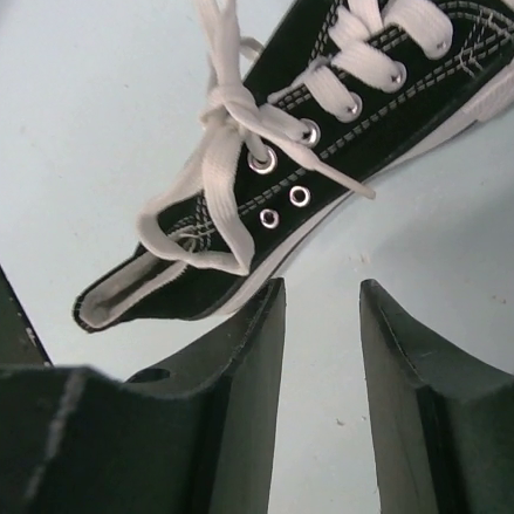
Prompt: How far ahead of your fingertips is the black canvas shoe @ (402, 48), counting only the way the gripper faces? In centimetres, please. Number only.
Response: 5.1

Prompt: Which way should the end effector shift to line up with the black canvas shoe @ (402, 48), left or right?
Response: right

